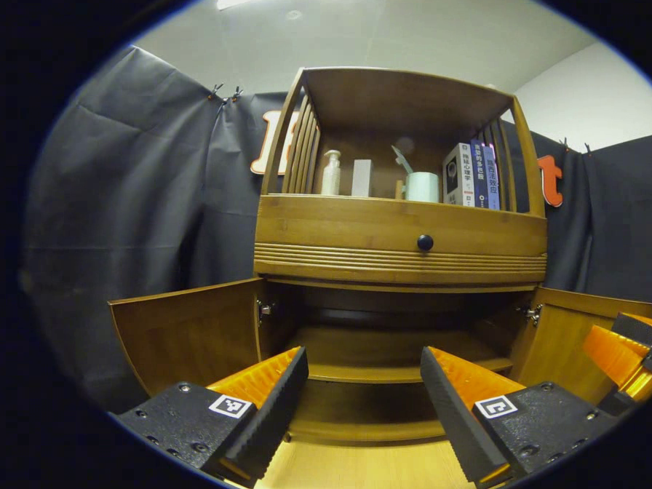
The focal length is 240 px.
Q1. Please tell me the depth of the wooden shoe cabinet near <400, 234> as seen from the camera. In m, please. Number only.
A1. 0.166

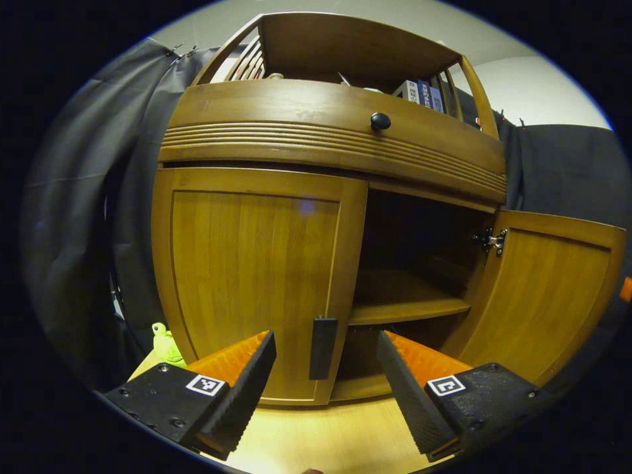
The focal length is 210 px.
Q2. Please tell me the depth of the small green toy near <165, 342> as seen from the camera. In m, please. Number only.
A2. 0.317

